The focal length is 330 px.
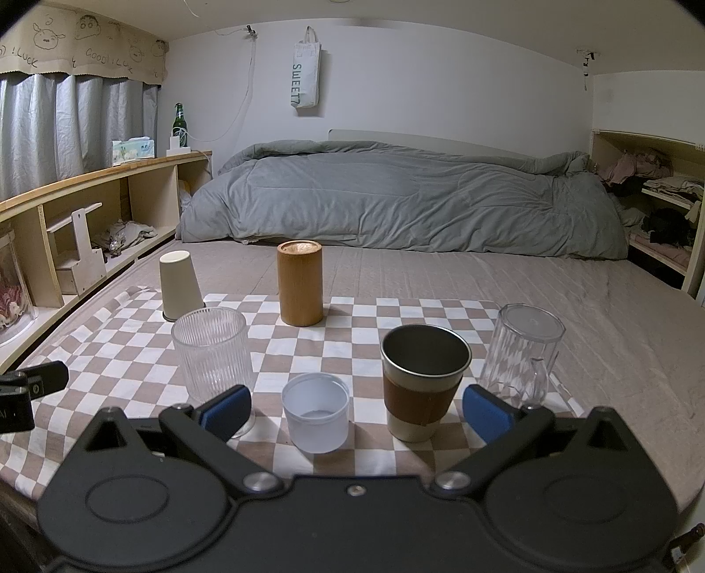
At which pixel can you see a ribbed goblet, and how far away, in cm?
(212, 353), 25.1 cm

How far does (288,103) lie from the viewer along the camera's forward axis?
1.242 m

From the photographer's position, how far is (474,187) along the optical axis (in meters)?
1.200

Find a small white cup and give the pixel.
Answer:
(315, 412)

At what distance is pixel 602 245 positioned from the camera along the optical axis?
1100 mm

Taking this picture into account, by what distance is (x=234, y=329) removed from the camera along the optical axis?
0.960ft

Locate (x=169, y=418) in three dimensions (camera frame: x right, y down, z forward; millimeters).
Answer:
(-52, 31, 74)

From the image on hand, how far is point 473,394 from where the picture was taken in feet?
0.373

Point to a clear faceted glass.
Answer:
(522, 353)

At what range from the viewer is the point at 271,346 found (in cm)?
45.4

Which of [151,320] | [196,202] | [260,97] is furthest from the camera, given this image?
[260,97]

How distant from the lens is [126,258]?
2.642 ft

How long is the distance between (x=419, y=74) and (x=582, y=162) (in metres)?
0.926

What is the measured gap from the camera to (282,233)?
106.9cm

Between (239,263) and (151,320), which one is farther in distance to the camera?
(239,263)

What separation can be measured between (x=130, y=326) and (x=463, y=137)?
1.484 metres

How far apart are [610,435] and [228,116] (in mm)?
1634

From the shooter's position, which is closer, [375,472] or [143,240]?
[375,472]

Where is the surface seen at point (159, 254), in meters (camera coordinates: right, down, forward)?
(-0.653, -0.166, 0.917)

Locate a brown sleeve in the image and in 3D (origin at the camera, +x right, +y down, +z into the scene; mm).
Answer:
[418,404], at (52, 87, 277)

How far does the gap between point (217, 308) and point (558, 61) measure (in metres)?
1.914

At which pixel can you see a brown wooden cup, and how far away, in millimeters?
(301,283), 479 millimeters
